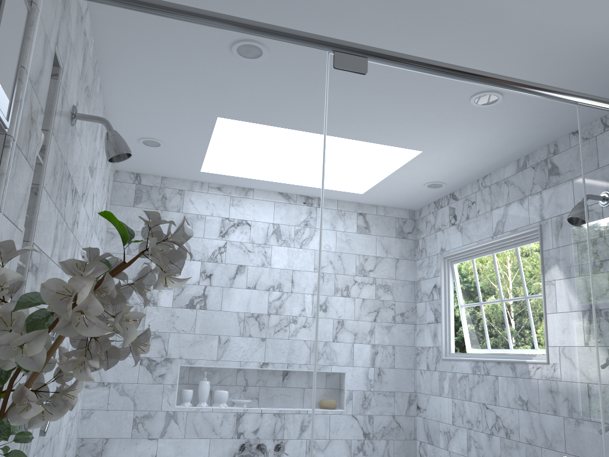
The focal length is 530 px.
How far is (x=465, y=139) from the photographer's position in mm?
5782

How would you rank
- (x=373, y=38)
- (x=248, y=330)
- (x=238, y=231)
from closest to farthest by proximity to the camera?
(x=373, y=38)
(x=248, y=330)
(x=238, y=231)

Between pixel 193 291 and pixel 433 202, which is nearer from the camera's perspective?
pixel 193 291

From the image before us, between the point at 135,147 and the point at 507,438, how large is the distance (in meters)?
4.86

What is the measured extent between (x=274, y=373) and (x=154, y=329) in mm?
1337

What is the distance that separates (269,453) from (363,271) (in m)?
2.22

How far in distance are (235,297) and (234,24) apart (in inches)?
182

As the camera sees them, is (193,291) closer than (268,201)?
Yes

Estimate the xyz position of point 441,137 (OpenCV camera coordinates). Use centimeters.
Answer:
(151, -100, 580)

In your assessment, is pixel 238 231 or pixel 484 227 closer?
pixel 484 227

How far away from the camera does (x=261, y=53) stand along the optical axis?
5654 millimetres

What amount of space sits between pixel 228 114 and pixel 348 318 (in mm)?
2617

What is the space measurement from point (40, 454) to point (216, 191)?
3.45m

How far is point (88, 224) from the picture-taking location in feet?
17.5

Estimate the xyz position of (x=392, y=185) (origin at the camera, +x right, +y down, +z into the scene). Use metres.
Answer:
(1.05, -0.51, 6.26)

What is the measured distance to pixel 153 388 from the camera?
16.9ft

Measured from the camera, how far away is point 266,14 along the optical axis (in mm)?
1846

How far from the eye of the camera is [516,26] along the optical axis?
1842 millimetres

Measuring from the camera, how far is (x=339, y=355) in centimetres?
545

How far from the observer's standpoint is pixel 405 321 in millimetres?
5762

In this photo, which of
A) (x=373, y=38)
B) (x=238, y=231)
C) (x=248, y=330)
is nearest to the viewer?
(x=373, y=38)

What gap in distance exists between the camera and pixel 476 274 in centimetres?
557

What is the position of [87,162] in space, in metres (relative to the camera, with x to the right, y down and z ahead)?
(-2.20, -0.67, 5.35)
